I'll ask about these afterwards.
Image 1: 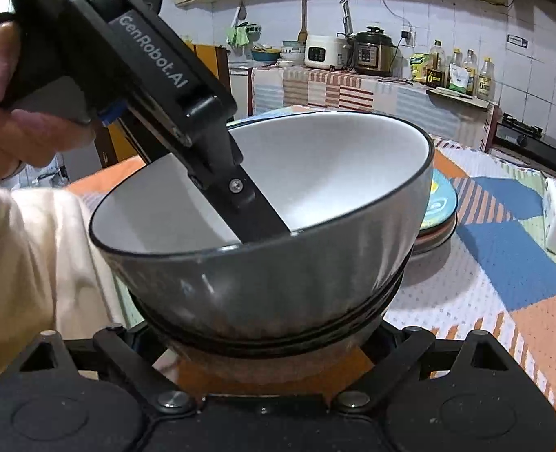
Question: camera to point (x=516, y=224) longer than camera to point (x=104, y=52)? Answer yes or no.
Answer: yes

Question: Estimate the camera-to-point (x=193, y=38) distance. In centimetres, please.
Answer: around 223.2 cm

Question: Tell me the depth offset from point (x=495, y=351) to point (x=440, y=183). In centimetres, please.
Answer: around 21.1 cm

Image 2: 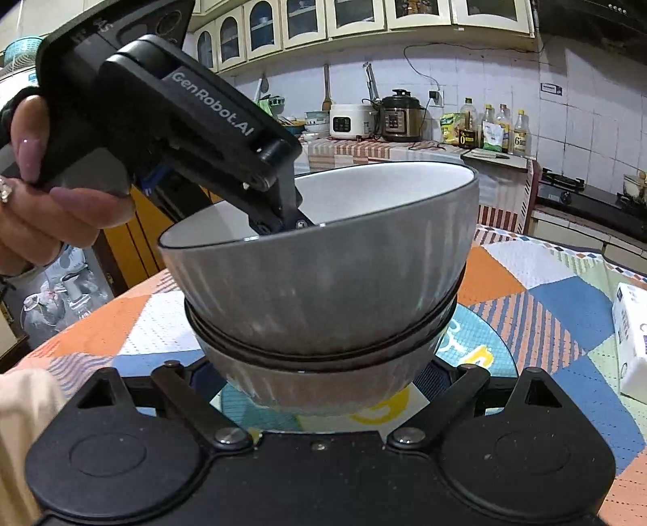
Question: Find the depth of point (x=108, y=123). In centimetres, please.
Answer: around 9.5 cm

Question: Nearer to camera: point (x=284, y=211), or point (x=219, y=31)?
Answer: point (x=284, y=211)

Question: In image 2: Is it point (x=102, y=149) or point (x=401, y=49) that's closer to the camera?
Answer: point (x=102, y=149)

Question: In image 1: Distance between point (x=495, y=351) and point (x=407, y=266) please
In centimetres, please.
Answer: around 18.0 cm

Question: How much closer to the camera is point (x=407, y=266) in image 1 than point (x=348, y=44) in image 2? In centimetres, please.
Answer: 109.4 cm

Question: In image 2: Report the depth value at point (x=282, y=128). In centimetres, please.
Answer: around 9.6 cm

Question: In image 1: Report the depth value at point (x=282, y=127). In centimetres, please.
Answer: around 15.2 cm

